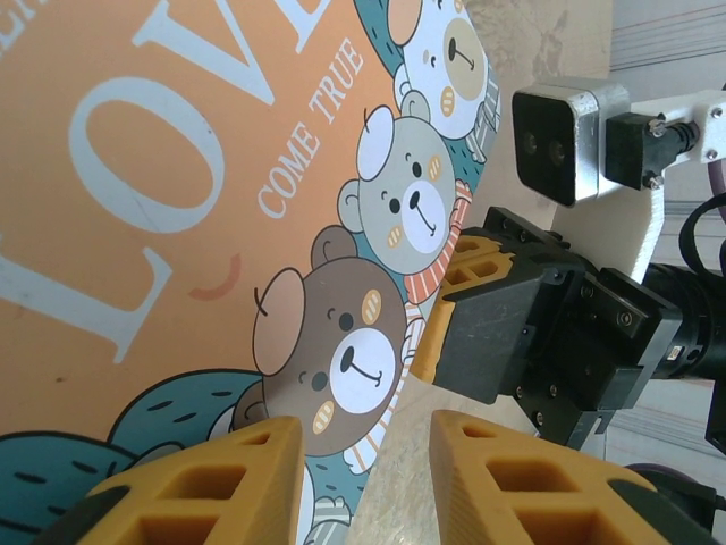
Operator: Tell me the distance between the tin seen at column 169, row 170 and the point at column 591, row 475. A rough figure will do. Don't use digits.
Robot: three inches
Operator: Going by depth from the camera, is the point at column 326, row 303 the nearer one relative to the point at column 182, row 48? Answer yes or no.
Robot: no
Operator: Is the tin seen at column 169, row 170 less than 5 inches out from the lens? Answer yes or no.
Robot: yes
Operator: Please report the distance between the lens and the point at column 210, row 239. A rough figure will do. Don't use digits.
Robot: three inches
